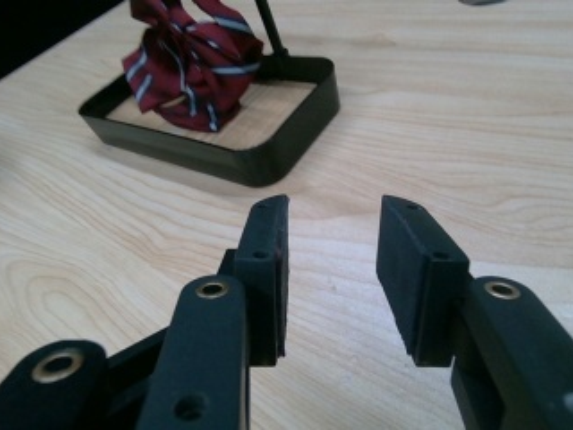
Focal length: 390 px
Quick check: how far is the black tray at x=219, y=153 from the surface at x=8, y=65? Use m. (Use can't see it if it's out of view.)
Roughly 0.773 m

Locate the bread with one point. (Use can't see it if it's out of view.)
can't see it

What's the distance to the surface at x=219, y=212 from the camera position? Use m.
Roughly 0.233 m

